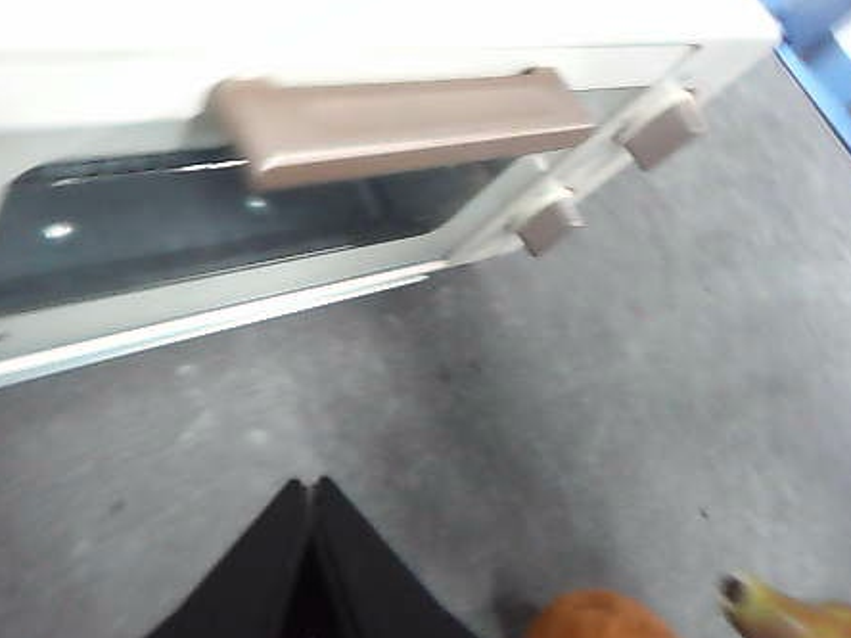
(1) Shift the hand to face the handle at (303, 136): how much over and up or down?
Solution: left by 0.1 in; up by 1.3 in
(2) Depth estimate for the handle at (303, 136), please.
Solution: around 8.4 in
